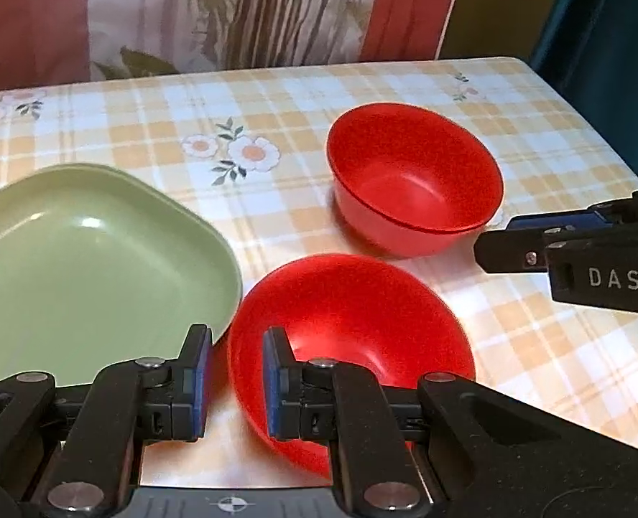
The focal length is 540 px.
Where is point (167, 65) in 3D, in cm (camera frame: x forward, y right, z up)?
(47.5, -14.2, 18.4)

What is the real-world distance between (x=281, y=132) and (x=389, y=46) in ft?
0.705

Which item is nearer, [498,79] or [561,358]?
[561,358]

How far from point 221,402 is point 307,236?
120mm

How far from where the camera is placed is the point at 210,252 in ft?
0.849

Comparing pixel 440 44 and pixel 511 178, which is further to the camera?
pixel 440 44

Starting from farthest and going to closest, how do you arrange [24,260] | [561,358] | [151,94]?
[151,94]
[561,358]
[24,260]

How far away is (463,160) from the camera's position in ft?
1.123

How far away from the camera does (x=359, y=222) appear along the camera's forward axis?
30.5cm

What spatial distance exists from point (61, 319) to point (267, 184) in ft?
0.528

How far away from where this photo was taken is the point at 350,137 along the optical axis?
0.337 m

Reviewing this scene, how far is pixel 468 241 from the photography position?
351mm

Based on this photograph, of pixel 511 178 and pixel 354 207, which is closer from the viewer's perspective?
pixel 354 207

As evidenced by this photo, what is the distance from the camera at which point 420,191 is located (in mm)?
359

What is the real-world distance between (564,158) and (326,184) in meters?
0.243

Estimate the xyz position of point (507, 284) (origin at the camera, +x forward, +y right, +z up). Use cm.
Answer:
(33.5, 12.3, -1.8)

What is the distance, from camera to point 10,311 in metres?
0.231

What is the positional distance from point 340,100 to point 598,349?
27.7cm

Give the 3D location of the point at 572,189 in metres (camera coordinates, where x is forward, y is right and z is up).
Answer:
(0.421, 0.218, 0.053)

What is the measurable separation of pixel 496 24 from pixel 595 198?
0.946ft

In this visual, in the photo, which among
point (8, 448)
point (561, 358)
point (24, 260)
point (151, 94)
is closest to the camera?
point (8, 448)

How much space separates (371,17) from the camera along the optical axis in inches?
19.31

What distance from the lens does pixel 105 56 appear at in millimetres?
442
